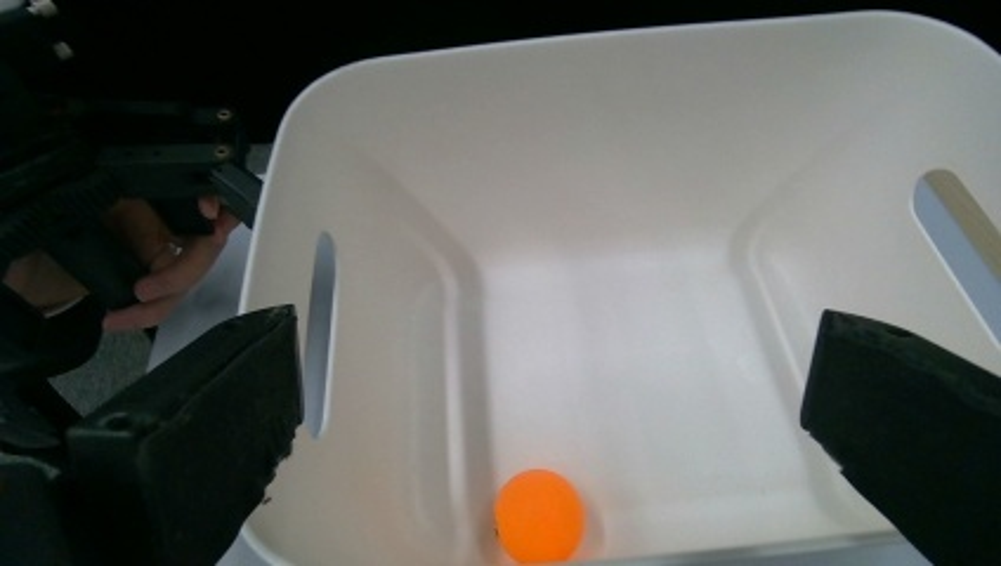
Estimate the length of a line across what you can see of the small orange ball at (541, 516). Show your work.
True size ≈ 4.1 cm
Opposite edges: (496, 516), (584, 516)
Size in pixels = 584 − 496 = 88 px
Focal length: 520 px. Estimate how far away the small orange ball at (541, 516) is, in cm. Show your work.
Distance from the camera = focal length × true size / size in pixels = 520 × 4.1 / 88 = 24.2 cm
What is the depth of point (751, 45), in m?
0.212
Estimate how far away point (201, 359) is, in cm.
6.1
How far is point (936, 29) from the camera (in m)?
0.202
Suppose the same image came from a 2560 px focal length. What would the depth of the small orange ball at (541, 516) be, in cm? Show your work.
Distance from the camera = focal length × true size / size in pixels = 2560 × 4.1 / 88 = 119.3 cm
